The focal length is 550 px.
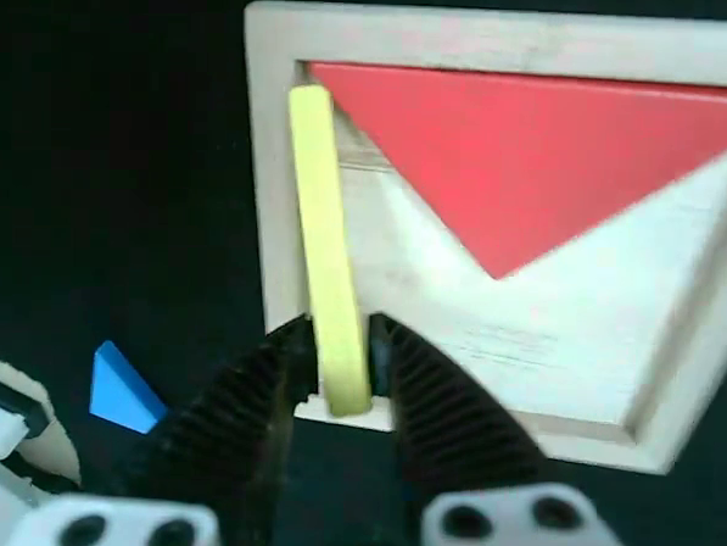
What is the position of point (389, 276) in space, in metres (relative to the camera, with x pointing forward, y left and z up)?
(0.153, -0.007, -0.001)

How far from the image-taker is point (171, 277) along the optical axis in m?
0.168

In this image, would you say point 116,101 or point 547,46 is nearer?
point 547,46

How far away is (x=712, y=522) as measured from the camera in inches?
7.26

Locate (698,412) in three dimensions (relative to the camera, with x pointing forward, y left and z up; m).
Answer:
(0.161, -0.099, -0.041)

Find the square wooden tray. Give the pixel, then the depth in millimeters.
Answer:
[460, 28], 116 millimeters

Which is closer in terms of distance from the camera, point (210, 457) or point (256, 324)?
point (210, 457)

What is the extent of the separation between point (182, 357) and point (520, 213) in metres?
0.120

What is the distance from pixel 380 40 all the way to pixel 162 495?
0.097 metres

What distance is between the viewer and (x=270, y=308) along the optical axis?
0.164m

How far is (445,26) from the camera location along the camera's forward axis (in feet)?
0.381

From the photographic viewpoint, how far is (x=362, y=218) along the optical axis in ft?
0.478

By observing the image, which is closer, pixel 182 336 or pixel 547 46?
pixel 547 46

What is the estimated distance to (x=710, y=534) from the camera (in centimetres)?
18.8

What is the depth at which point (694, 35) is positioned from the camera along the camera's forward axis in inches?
4.34

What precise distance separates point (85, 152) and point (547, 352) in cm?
13.9

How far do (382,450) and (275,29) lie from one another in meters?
0.139

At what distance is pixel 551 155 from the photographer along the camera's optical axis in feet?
0.414
